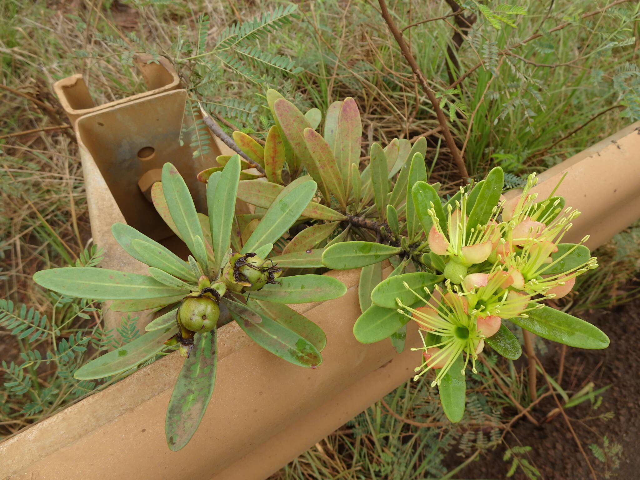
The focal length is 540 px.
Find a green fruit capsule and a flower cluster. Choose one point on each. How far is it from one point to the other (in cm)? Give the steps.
Green fruit capsule: pixel (199, 313), depth ≈ 27.2 cm
Flower cluster: pixel (493, 274), depth ≈ 27.4 cm
Gap across the image ≈ 15.1 cm
Depth gap = 27.4 − 27.2 = 0.2 cm
Straight-line distance = √(gap across the image² + depth gap²) = √(15.1² + 0.2²) = 15.1 cm
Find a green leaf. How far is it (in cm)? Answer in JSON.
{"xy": [102, 283], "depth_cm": 29.0}
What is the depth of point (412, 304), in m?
0.31
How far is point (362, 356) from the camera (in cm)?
35.3
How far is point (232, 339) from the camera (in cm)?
33.1
